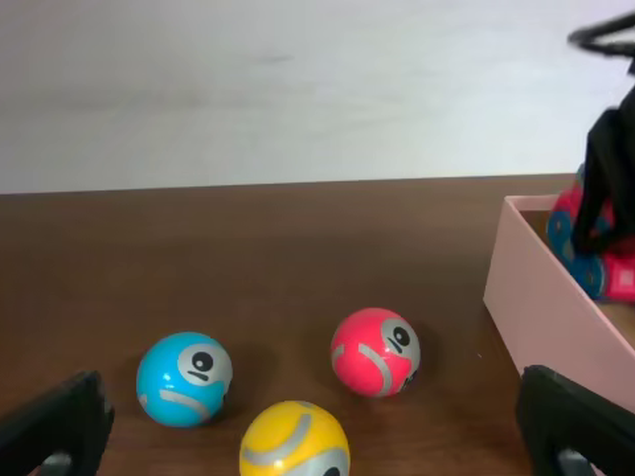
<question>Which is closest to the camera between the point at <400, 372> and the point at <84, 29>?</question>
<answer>The point at <400, 372></answer>
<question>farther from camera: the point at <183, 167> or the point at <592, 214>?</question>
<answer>The point at <183, 167></answer>
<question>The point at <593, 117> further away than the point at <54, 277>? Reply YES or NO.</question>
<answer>YES</answer>
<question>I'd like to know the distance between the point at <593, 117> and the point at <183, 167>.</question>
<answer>0.572 m</answer>
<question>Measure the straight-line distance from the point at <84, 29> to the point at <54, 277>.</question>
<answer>0.306 m</answer>
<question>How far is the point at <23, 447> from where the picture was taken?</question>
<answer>0.068 m</answer>
